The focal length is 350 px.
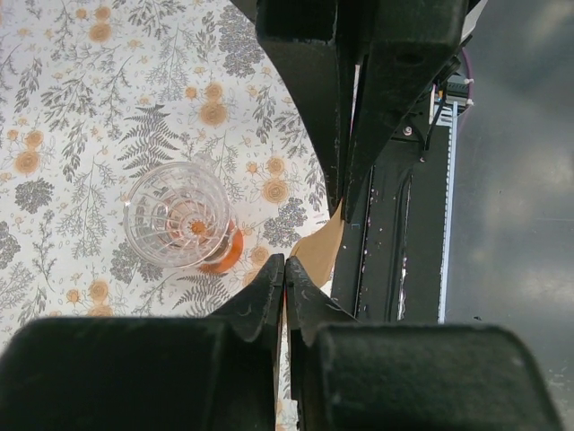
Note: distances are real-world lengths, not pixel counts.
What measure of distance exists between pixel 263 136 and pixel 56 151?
34.3cm

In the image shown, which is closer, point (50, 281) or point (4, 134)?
point (50, 281)

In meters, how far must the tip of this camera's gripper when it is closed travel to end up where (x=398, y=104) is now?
0.077

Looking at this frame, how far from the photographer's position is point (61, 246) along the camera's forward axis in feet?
1.772

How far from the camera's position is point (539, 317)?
51.7cm

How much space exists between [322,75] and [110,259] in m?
0.526

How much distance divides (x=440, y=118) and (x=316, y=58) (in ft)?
1.843

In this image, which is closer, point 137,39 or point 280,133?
point 280,133

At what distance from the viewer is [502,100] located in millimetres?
593

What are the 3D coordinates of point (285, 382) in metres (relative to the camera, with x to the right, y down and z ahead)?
(-0.004, 0.234, 0.497)

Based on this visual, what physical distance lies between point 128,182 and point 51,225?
136 mm

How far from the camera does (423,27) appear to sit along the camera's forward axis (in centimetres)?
8.1

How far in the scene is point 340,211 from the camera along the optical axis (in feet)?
0.578

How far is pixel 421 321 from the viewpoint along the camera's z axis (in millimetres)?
515

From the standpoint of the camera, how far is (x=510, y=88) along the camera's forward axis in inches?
23.51

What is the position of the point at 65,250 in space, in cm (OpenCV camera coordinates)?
(-34.6, 4.9, 53.9)

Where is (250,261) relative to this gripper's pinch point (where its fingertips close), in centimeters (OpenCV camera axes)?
(-5.6, 4.6, 38.6)

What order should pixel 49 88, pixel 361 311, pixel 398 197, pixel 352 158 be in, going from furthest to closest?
pixel 49 88, pixel 398 197, pixel 361 311, pixel 352 158

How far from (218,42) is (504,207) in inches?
21.95

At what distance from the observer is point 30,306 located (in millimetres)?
520

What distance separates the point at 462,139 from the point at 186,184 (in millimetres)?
457

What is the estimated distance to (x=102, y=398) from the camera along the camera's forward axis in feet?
0.098

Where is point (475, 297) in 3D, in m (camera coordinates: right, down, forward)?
(0.283, 0.119, 0.523)

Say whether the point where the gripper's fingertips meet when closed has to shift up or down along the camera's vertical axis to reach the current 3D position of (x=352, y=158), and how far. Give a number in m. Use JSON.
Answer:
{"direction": "up", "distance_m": 0.044}

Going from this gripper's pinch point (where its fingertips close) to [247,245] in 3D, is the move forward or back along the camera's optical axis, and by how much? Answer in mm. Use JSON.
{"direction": "forward", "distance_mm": 392}

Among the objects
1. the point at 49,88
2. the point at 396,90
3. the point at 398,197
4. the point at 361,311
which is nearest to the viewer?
the point at 396,90

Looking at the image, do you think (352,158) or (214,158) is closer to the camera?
(352,158)
